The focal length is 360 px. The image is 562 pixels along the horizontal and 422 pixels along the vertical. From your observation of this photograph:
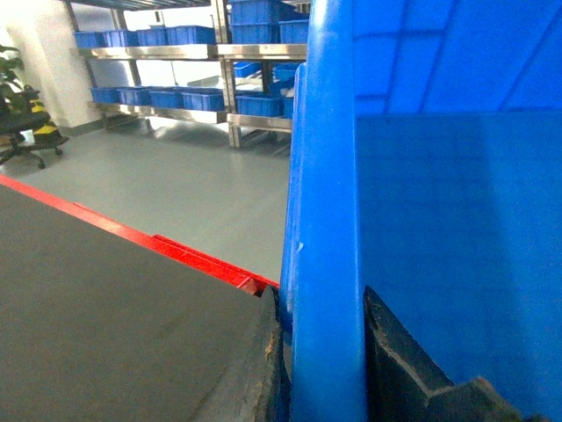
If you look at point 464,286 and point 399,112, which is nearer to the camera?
point 464,286

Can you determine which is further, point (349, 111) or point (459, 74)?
point (459, 74)

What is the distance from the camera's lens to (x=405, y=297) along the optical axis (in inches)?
9.06

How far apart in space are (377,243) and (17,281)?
1.856 feet

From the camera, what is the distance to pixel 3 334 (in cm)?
44.5

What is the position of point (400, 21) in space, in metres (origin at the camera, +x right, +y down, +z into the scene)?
(0.071, -0.126, 0.225)

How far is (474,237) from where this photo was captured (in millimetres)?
246

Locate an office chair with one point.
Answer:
(18, 128)

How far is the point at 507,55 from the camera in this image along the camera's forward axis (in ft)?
0.80

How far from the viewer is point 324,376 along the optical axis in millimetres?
72

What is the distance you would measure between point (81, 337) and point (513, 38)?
20.55 inches

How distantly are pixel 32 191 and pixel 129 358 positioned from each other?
2.197 ft

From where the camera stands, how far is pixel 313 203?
0.290 ft

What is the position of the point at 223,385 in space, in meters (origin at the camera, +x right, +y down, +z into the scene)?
(-0.013, 0.032, 0.067)

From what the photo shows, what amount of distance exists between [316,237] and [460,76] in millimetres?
234

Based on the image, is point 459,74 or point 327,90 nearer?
point 327,90

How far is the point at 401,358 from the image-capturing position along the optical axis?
6.8 centimetres

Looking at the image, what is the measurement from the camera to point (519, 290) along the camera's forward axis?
227 millimetres
